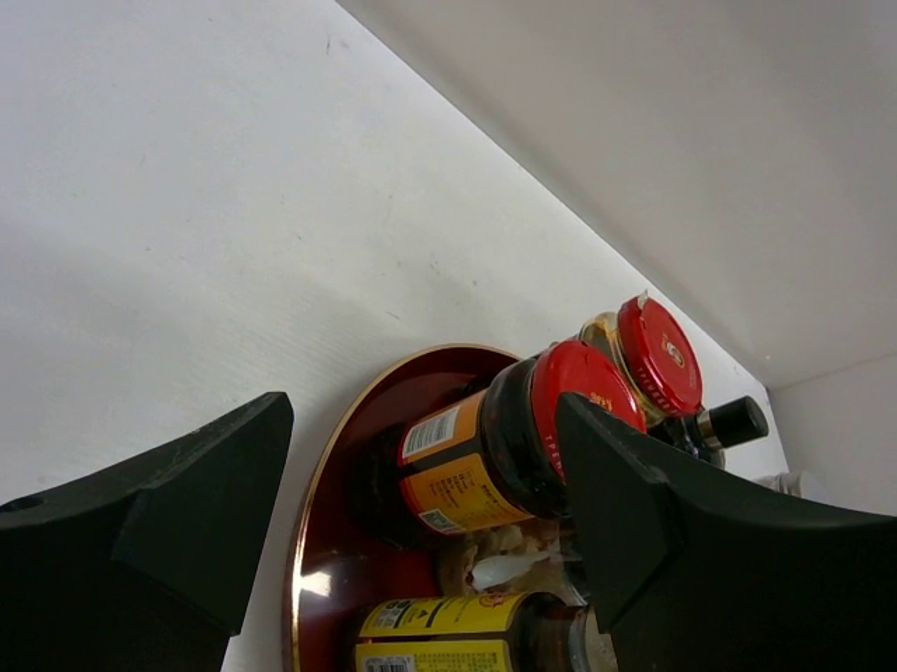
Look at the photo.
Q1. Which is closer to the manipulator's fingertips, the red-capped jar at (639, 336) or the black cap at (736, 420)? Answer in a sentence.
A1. The jaws are nearer to one of the red-capped jar at (639, 336) and the black cap at (736, 420), namely the red-capped jar.

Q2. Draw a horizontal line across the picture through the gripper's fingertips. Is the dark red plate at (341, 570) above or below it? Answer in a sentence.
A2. In the picture, the dark red plate at (341, 570) is below the gripper's fingertips.

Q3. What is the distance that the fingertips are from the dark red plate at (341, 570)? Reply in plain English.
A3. Straight-line range from the fingertips to the dark red plate at (341, 570): 14.2 centimeters.

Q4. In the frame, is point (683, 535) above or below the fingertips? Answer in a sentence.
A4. Point (683, 535) appears below the fingertips in the frame.

